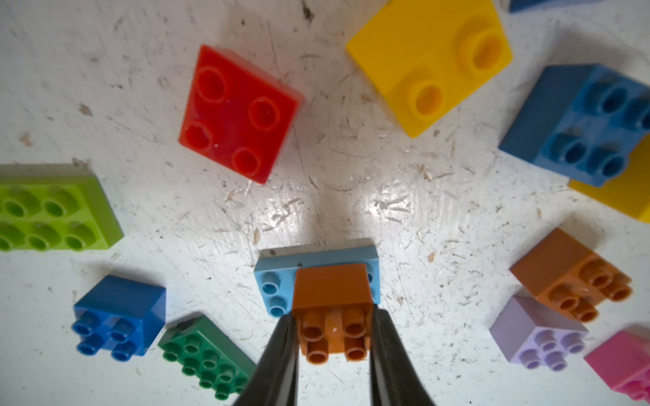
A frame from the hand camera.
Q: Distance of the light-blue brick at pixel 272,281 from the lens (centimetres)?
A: Approximately 11.2 cm.
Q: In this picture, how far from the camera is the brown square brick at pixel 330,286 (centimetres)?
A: Approximately 9.4 cm.
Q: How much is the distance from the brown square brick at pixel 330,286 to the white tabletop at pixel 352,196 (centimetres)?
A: Approximately 4.1 cm.
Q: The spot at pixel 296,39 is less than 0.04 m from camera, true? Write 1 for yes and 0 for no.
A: 0
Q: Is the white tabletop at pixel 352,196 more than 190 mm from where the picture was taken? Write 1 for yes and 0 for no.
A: 0
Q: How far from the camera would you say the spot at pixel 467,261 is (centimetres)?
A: Approximately 13.0 cm.
